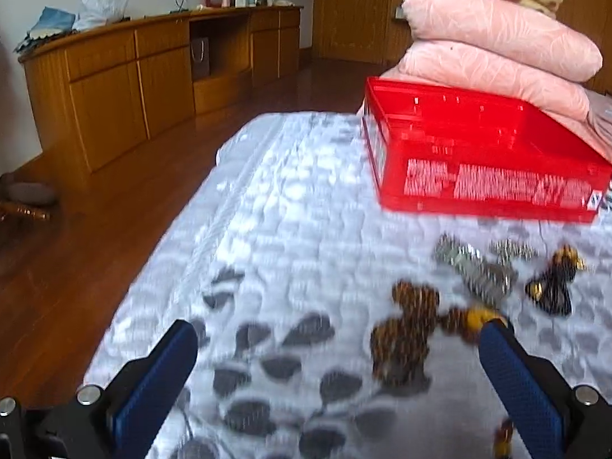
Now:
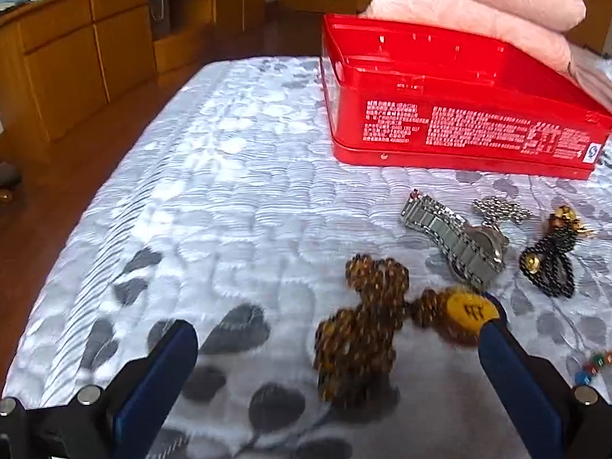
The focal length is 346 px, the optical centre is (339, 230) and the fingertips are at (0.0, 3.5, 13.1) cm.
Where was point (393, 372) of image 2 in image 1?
[427, 363]
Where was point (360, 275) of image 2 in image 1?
[402, 295]
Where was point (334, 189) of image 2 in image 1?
[381, 230]
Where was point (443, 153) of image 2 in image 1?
[467, 203]
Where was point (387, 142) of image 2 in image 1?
[423, 195]
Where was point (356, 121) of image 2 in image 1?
[398, 177]
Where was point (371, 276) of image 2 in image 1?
[411, 296]
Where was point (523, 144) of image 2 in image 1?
[534, 196]
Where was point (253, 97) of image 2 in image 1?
[307, 150]
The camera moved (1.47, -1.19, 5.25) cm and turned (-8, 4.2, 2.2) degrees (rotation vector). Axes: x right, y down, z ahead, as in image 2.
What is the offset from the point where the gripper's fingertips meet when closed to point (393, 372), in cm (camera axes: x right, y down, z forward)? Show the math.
Same point in image 1: (427, 363)
Lens distortion: significant, but it mostly cancels in the depth
Without the rotation = (427, 363) rotated by (8, -4.2, -2.2) degrees = (401, 306)
Shift in y = 306 - 372 = -66 px
Pixels from centre = 306 - 230 = 76 px
Depth = (focal length * move down - pixels from centre * move ahead) / shift = (346 * (-1.19) - 76 * 5.25) / (-66) = (-411.74 - 399) / (-66) = -810.74 / (-66) = 12.3 cm
Right of the camera ~ 2.1 cm
Down from the camera ~ 5.4 cm
Offset = (right, down, depth) - fingertips = (2.1, 5.4, 12.3) - (0.0, 3.5, 13.1) = (2.1, 1.9, -0.8) cm
Would closing now pinch that exact spot? maybe
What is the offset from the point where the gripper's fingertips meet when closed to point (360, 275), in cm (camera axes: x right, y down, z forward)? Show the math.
Same point in image 1: (402, 295)
Lens distortion: small
Without the rotation = (402, 295) rotated by (8, -4.2, -2.2) degrees = (377, 244)
Shift in y = 244 - 275 = -31 px
Pixels from centre = 244 - 230 = 14 px
Depth = (focal length * move down - pixels from centre * move ahead) / shift = (346 * (-1.19) - 14 * 5.25) / (-31) = (-411.74 - 73.5) / (-31) = -485.24 / (-31) = 15.7 cm
Right of the camera = (x - centre x) * depth / focal length = (360 - 339) * 15.7 / 346 = 1.0 cm
Down from the camera = (y - centre y) * depth / focal length = (275 - 230) * 15.7 / 346 = 2.0 cm
Offset = (right, down, depth) - fingertips = (1.0, 2.0, 15.7) - (0.0, 3.5, 13.1) = (1.0, -1.5, 2.6) cm
Would closing now pinch that exact spot? no
